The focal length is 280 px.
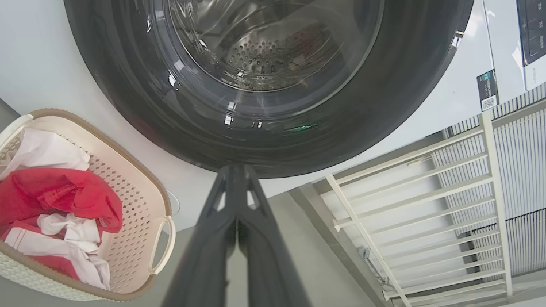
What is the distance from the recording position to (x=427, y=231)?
7.150 ft

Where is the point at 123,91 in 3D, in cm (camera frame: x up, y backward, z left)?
(9.5, -39.8, 22.7)

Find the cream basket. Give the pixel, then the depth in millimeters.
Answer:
(137,185), 544 millimeters

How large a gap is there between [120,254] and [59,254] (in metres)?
0.147

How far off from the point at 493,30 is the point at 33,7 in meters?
0.654

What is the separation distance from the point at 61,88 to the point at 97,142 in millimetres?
110

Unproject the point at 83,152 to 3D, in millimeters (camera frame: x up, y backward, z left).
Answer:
(2, -467, 343)

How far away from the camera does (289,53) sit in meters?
0.453

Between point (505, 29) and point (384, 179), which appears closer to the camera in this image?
point (505, 29)

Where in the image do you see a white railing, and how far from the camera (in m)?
[413,203], 1.972 m

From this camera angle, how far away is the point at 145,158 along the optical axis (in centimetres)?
52.4

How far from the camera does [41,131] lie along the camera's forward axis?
39.6 centimetres

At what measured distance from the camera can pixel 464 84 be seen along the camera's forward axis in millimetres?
449

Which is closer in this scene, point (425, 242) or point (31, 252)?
point (31, 252)

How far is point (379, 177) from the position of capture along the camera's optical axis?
193.9cm

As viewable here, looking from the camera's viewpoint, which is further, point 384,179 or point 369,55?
point 384,179

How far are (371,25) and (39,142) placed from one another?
1.724 feet

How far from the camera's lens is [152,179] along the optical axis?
1.784ft

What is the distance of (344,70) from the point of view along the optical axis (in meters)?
0.436
